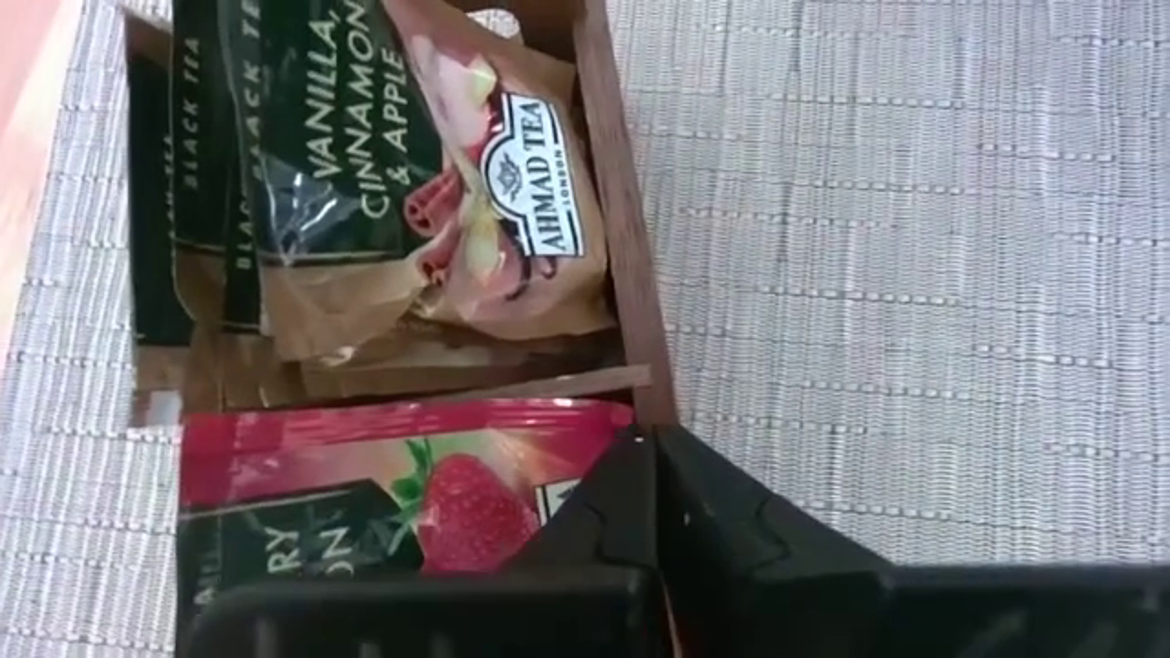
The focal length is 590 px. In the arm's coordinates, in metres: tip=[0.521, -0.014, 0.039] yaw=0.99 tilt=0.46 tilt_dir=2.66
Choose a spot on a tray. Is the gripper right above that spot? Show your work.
Tray: at (620, 238)
Spot straight below the gripper: (639, 428)
Error right in the picture ≈ -0.003 m
Error up in the picture ≈ 0.036 m
Picture right, in the arm's axes = (cos(yaw), sin(yaw)) = (cos(0.99), sin(0.99)) = (0.549, 0.836)
Picture up, in the arm's axes = (-sin(yaw), cos(yaw)) = (-0.836, 0.549)
Move = error right × picture right + error up × picture up = -0.003 × (0.549, 0.836) + 0.036 × (-0.836, 0.549) = (-0.032, 0.017) m
New position = tip + move = (0.521, -0.014) + (-0.032, 0.017) = (0.489, 0.003) m
Length of the move = √((-0.032)² + 0.017²) = 0.036 m
Lined up (within 0.02 m)? 0.036 ≥ 0.02, so no
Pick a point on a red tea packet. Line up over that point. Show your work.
Red tea packet: at (395, 503)
Spot straight below the gripper: (639, 428)
Error right in the picture ≈ -0.039 m
Error up in the picture ≈ -0.009 m
Picture right, in the arm's axes = (cos(yaw), sin(yaw)) = (cos(0.99), sin(0.99)) = (0.549, 0.836)
Picture up, in the arm's axes = (-sin(yaw), cos(yaw)) = (-0.836, 0.549)
Move = error right × picture right + error up × picture up = -0.039 × (0.549, 0.836) + (-0.009) × (-0.836, 0.549) = (-0.014, -0.038) m
New position = tip + move = (0.521, -0.014) + (-0.014, -0.038) = (0.507, -0.052) m
Length of the move = √((-0.014)² + (-0.038)²) = 0.040 m
Lined up already (within 0.02 m)? 0.040 ≥ 0.02, so no
